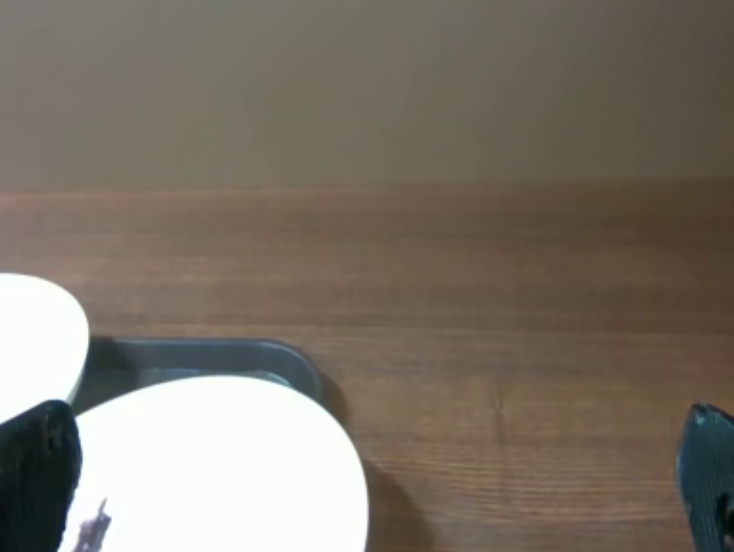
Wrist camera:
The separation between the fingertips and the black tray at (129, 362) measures 33.5 cm.
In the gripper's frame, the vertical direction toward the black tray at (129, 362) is down.
